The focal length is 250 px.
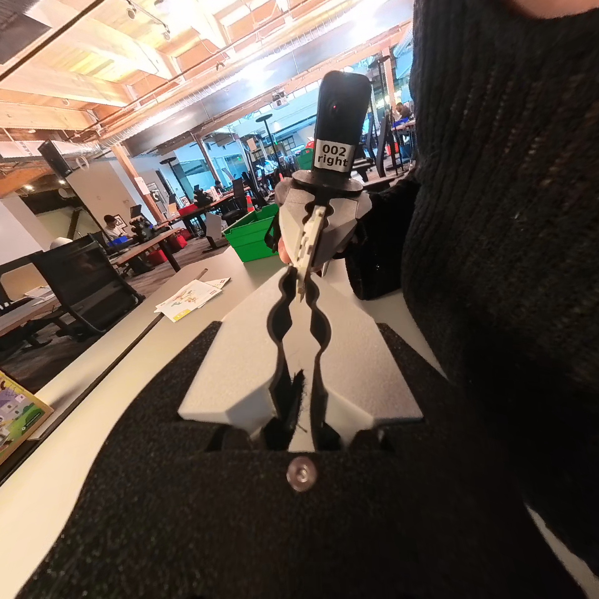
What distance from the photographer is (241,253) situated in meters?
0.719

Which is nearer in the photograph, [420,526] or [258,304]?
[420,526]

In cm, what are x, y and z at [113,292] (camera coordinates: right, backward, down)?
(-152.6, -206.1, -5.5)

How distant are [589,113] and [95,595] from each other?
0.177m

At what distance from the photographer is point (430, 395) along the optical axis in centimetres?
6.9

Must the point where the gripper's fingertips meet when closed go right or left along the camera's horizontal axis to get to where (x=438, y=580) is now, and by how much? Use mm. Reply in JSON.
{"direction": "right", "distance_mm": 21}

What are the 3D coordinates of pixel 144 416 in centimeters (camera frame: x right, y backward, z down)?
(-3.9, -6.4, 3.0)

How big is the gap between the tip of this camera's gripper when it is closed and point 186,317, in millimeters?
469

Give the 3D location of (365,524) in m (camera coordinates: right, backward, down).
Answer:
(0.011, -0.043, 0.039)

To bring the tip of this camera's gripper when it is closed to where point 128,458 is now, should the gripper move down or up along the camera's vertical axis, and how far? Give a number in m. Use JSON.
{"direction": "down", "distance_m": 0.050}

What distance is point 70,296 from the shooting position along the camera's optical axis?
5.818 ft

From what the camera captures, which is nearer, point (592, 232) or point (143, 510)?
point (143, 510)

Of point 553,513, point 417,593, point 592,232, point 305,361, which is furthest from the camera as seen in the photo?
point 305,361

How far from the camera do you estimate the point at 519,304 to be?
0.128 m

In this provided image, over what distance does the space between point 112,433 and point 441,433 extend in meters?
0.079

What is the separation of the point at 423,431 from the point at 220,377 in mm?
55

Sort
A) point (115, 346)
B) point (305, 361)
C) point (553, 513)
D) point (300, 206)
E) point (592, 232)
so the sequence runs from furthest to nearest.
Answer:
point (115, 346) > point (305, 361) > point (300, 206) > point (553, 513) > point (592, 232)

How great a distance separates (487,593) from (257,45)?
6724 mm

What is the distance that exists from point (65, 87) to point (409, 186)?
6355 mm

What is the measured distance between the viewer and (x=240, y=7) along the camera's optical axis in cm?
439.6

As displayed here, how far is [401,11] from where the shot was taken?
4.524 meters

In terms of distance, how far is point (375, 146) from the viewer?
398.1cm

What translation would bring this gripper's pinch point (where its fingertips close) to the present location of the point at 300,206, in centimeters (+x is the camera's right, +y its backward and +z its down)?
(0.1, -5.4, -6.1)

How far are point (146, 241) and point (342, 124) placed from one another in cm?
374.4

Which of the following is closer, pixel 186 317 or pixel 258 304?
pixel 258 304

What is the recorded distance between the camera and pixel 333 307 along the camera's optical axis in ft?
0.339

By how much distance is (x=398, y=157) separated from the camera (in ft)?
15.563
